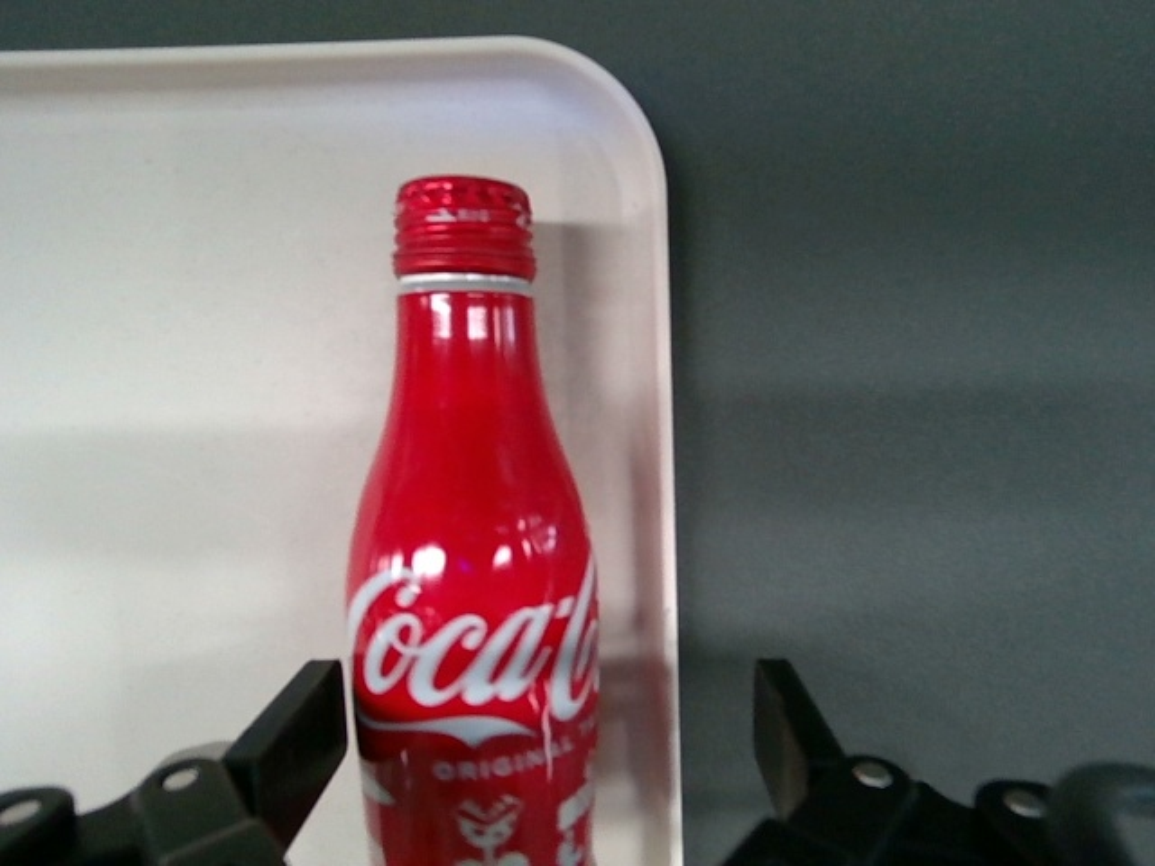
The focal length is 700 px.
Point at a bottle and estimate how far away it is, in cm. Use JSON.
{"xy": [471, 594], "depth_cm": 12.6}
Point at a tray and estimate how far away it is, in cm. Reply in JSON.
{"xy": [199, 193], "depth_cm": 17.0}
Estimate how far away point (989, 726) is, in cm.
18.6
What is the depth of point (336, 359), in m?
0.17
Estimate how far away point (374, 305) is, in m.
0.17
